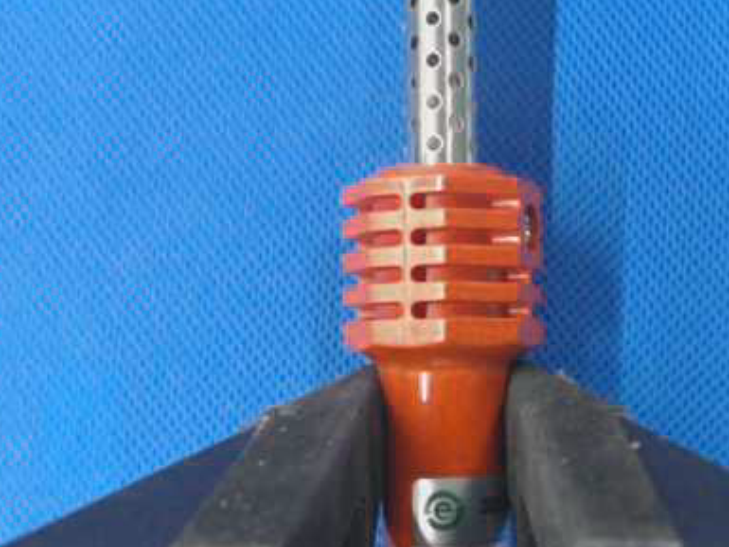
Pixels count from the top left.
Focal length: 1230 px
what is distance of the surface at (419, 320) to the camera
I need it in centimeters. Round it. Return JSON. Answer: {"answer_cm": 15}
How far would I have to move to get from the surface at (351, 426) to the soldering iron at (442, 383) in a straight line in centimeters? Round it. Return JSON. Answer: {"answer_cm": 3}
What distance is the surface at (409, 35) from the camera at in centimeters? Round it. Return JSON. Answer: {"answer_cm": 16}
